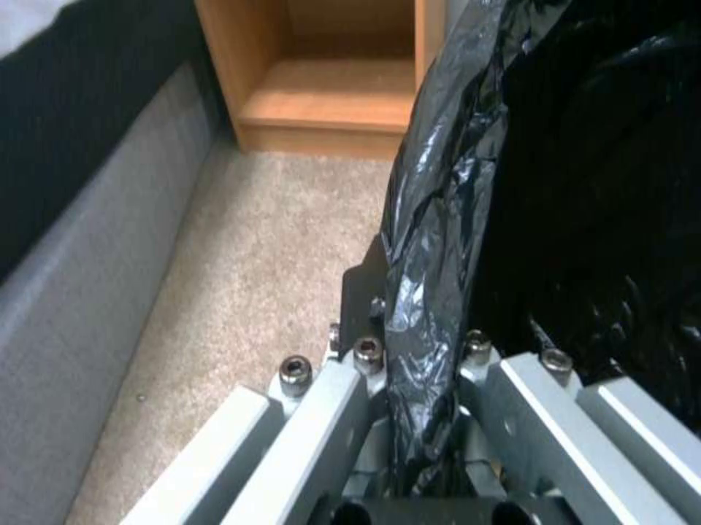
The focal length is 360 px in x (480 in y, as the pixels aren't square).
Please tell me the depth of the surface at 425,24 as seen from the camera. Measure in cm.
52.7 cm
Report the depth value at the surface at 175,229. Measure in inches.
24.6 in
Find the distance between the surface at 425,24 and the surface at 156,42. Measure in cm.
41.5 cm
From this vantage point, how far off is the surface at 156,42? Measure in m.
0.549 m
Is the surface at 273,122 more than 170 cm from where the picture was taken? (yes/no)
no
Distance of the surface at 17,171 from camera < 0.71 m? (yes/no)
yes
